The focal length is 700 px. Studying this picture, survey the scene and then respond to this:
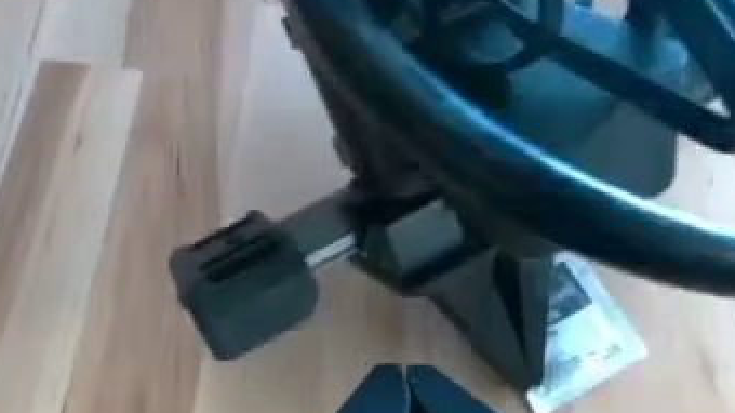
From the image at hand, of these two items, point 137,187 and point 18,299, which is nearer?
point 18,299

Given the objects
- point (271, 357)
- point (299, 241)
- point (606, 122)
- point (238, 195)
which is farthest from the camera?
point (238, 195)

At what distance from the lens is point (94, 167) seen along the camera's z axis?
0.912 feet

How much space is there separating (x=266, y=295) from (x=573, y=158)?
0.303 feet

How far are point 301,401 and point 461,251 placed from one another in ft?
0.25

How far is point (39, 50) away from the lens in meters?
0.31

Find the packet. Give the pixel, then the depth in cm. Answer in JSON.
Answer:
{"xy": [591, 349], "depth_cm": 26.5}

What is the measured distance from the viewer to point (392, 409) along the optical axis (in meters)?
0.09

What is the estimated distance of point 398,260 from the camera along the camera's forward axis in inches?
8.71

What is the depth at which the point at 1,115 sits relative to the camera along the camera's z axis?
285mm

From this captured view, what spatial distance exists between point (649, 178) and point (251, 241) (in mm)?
115

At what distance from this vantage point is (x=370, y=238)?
0.22 meters

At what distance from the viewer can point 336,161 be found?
0.29 metres

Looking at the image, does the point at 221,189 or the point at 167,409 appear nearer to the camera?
the point at 167,409

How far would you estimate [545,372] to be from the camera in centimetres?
25.7

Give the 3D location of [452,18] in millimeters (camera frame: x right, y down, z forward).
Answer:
(22, -48, 187)

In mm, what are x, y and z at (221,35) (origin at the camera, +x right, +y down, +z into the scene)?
(-67, -77, 324)

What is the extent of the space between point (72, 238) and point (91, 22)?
0.11 meters
